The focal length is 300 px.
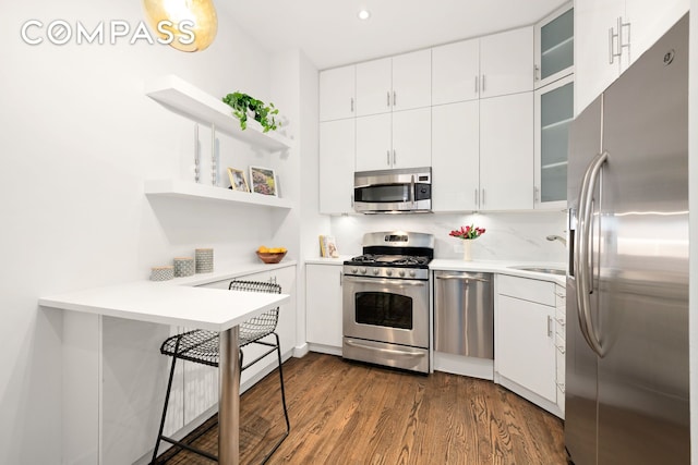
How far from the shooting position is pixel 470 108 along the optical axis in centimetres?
278

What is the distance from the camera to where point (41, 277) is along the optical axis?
4.46 feet

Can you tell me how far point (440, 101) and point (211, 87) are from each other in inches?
78.7

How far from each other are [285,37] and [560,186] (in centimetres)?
269

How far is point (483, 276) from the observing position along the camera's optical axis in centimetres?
241

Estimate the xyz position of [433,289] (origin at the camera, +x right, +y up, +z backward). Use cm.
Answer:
(71, -48, -256)

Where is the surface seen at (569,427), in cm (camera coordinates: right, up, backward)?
(110, -97, -151)

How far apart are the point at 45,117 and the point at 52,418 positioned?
136 cm

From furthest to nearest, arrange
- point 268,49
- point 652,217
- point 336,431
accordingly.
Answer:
1. point 268,49
2. point 336,431
3. point 652,217

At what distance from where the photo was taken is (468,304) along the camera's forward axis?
8.02 ft

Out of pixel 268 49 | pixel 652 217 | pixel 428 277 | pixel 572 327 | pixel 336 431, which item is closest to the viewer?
pixel 652 217

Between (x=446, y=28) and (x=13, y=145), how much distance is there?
3007 mm

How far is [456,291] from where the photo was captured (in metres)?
2.48

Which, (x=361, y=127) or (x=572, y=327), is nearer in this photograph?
(x=572, y=327)

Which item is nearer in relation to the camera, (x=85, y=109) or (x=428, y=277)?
(x=85, y=109)

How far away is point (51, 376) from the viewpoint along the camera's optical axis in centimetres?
136

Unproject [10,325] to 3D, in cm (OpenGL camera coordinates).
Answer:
(-139, -38, -125)

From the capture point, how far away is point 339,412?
79.4 inches

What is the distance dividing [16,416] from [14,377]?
0.17m

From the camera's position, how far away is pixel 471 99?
2.77m

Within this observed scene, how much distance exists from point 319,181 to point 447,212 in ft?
4.57

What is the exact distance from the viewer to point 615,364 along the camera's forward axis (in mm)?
1047

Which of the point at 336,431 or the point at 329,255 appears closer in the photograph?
the point at 336,431
